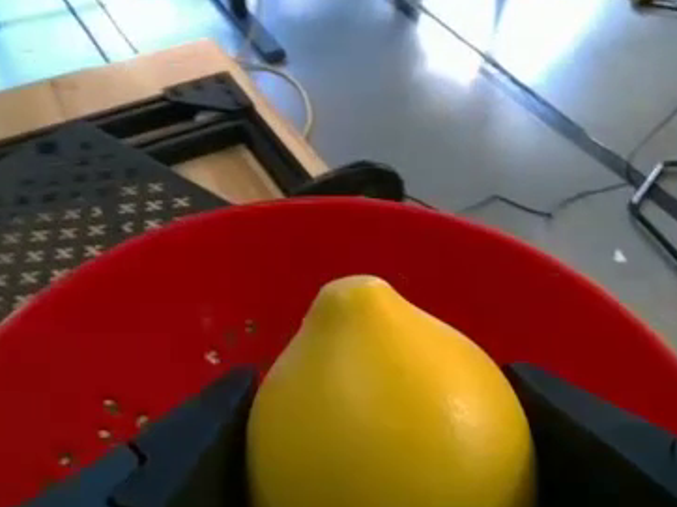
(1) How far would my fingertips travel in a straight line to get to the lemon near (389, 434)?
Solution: 3.2 cm.
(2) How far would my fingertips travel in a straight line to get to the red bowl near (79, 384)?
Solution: 7.4 cm.
